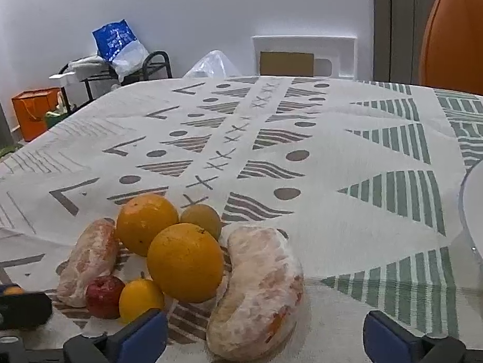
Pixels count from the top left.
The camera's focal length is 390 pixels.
1. If the image centre were the origin and the x-axis pointed right, would the small red fruit seen at [103, 292]'s x value be negative or positive?
negative
2. If the yellow round fruit seen at [184, 259] stays put and the small red fruit seen at [103, 292] is nudged so they touch, which way is the small red fruit seen at [103, 292] nudged, left or right, as the camera sees it?
right
